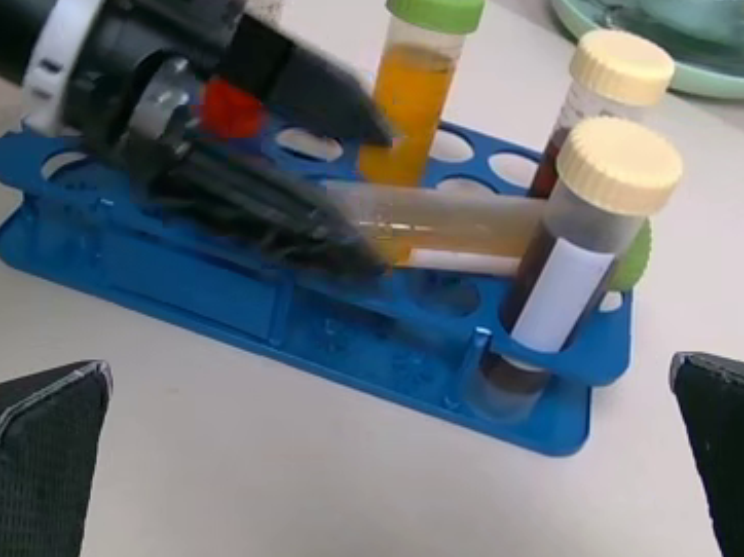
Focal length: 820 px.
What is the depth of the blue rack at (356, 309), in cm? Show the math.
Actual size ~ 23.5 cm
Edges: (15, 213), (612, 381)
Size in pixels = sqrt((612 - 15)**2 + (381 - 213)**2) = 620 px
Distance = focal length * actual size / size in pixels = 820 * 23.5 / 620 = 31.1 cm
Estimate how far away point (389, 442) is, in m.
0.293
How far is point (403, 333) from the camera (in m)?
0.314
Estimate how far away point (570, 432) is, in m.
0.307
